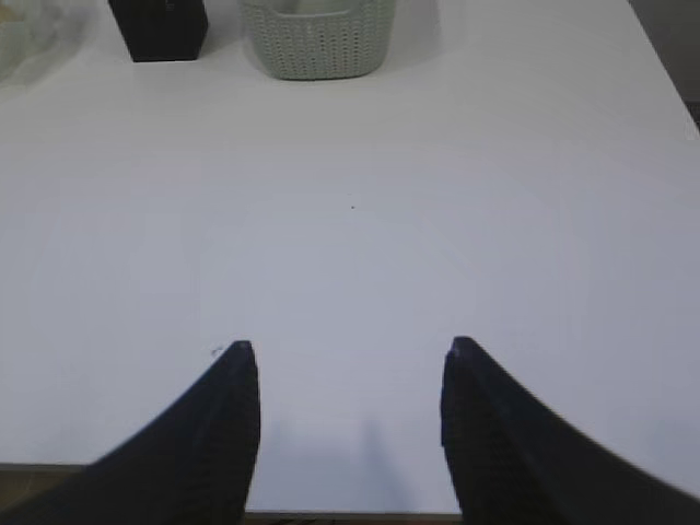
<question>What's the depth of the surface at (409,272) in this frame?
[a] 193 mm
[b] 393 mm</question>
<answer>b</answer>
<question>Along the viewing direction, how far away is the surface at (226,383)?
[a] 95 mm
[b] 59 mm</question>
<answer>a</answer>
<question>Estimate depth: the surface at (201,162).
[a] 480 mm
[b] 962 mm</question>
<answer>a</answer>
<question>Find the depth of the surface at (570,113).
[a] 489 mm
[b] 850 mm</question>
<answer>a</answer>
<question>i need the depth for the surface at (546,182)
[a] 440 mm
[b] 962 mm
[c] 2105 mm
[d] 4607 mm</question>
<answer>a</answer>
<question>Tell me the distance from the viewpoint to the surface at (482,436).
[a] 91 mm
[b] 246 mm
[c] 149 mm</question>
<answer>a</answer>
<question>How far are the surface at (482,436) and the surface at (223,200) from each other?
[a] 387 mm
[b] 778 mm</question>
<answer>a</answer>
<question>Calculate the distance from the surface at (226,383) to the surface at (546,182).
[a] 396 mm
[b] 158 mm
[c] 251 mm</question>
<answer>a</answer>
